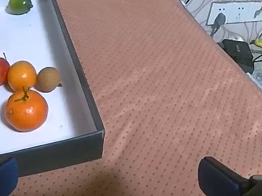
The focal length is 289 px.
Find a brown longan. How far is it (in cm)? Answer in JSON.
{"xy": [48, 79], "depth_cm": 28.5}
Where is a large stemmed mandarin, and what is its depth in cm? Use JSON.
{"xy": [26, 111], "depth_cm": 24.1}
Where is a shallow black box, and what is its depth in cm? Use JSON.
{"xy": [36, 159], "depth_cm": 21.5}
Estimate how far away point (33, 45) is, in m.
0.351
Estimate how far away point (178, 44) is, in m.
0.368
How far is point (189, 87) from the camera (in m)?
0.311
